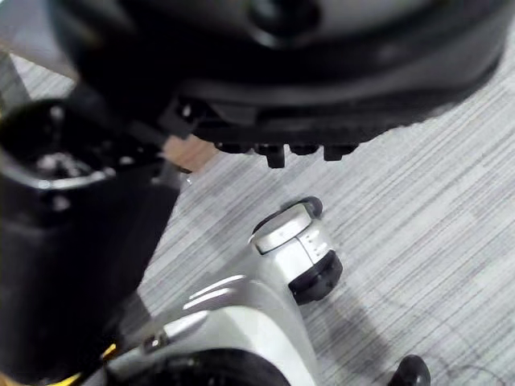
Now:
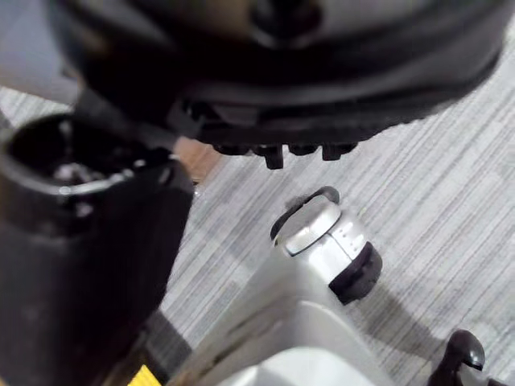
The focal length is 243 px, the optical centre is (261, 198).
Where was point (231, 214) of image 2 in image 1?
[218, 207]
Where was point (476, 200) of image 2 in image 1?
[449, 236]
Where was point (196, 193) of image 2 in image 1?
[188, 181]
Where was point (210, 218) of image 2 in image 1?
[198, 207]
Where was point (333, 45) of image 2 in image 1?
on the gripper
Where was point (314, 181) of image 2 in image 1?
[301, 191]
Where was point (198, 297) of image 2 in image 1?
[172, 281]
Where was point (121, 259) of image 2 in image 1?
on the gripper
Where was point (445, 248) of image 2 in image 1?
[412, 275]
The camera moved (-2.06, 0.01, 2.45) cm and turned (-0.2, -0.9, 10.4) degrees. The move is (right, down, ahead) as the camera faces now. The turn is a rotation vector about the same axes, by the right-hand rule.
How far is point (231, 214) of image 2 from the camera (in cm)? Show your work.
Same point in image 1: (218, 207)
Lens distortion: small
Corrected for the turn = (218, 207) rotated by (0.2, 0.9, -10.4) degrees = (224, 213)
Disparity in x = 224 - 231 = -7 px, too small to triangulate
Depth ~ 66.4 cm
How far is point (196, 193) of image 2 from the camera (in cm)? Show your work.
Same point in image 1: (188, 181)
Lens distortion: small
Corrected for the turn = (188, 181) rotated by (0.2, 0.9, -10.4) degrees = (190, 193)
Disparity in x = 190 - 196 = -6 px, too small to triangulate
Depth ~ 68.9 cm
